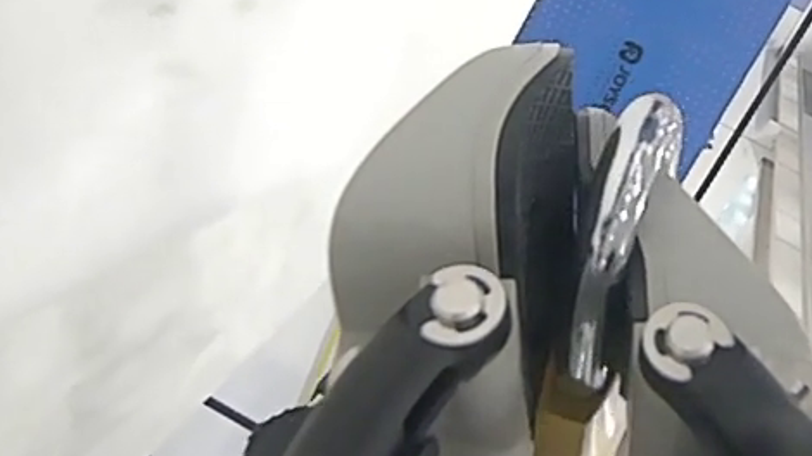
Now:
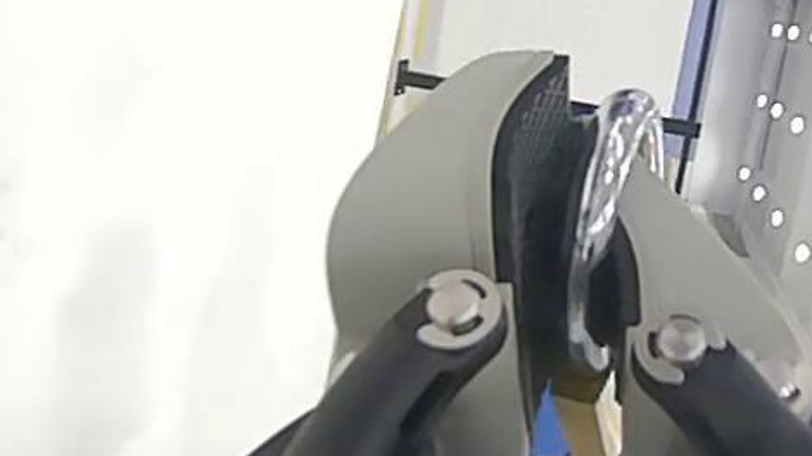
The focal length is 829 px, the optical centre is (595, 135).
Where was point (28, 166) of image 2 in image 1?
out of view
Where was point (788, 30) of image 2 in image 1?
out of view
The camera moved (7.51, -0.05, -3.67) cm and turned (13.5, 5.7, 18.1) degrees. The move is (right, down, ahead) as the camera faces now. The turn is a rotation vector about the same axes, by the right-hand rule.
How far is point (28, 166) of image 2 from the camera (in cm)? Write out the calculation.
Same point in image 1: out of view, so can't triangulate
Depth ≈ 23.9 cm
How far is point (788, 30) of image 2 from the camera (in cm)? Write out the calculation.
Same point in image 1: out of view, so can't triangulate
Depth ≈ 1036.0 cm
